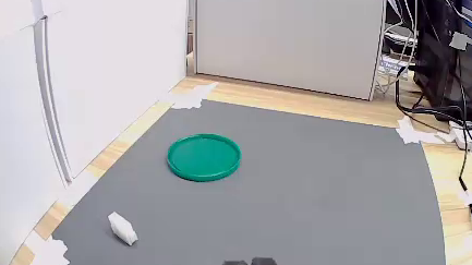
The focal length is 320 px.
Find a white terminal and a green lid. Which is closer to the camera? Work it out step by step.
White terminal: pixel (123, 228), depth ≈ 22.2 cm
Green lid: pixel (204, 156), depth ≈ 35.7 cm
Comparison: 22.2 < 35.7
Closer to the camera: white terminal
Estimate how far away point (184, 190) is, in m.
0.305
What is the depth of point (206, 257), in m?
0.224
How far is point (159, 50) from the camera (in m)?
0.466
